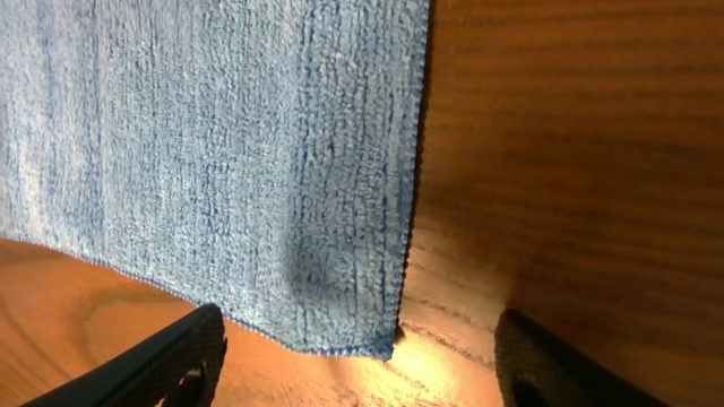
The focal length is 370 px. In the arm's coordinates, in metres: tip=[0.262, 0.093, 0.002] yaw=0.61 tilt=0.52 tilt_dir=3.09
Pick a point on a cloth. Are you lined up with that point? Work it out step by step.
Cloth: at (209, 117)
Where the gripper would land: (378, 315)
Offset right in the image ≈ -0.067 m
Offset up in the image ≈ 0.060 m
Image right, in the arm's axes = (cos(yaw), sin(yaw)) = (cos(0.61), sin(0.61)) = (0.820, 0.573)
Image up, in the arm's axes = (-sin(yaw), cos(yaw)) = (-0.573, 0.820)
Move = offset right × image right + offset up × image up = -0.067 × (0.820, 0.573) + 0.060 × (-0.573, 0.820) = (-0.089, 0.011) m
Target = tip + move = (0.262, 0.093) + (-0.089, 0.011) = (0.173, 0.104) m
Length of the move = √((-0.089)² + 0.011²) = 0.090 m
Lined up (within 0.02 m)? 0.090 ≥ 0.02, so no
